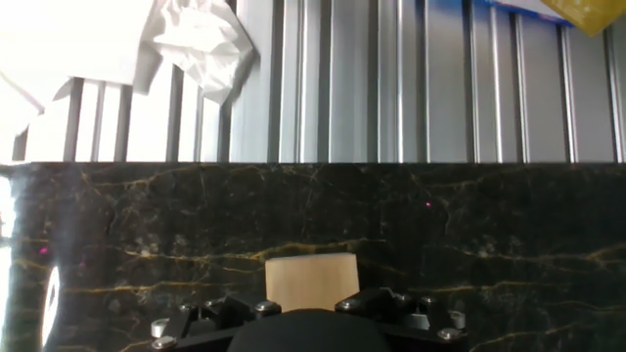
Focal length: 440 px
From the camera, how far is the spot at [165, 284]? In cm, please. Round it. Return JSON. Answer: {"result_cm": 34}
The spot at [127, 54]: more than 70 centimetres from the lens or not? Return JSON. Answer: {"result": false}
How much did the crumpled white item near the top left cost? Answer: I can't tell its price from the photo.
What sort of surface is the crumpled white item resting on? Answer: It's resting on the silvery-grey ribbed surface.
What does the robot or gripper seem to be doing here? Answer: It seems to be holding, or about to grasp, a pale tan block between its fingers.
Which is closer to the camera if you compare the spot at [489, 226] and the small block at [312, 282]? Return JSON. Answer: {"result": "small block"}
